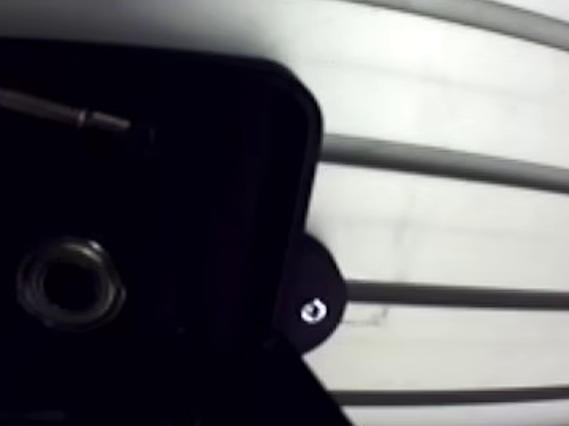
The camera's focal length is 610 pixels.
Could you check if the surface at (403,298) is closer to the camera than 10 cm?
No
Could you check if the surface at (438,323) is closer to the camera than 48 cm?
Yes
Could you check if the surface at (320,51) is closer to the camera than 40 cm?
Yes
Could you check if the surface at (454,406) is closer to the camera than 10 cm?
No
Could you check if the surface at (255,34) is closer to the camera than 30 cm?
Yes
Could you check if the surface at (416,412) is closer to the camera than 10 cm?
No
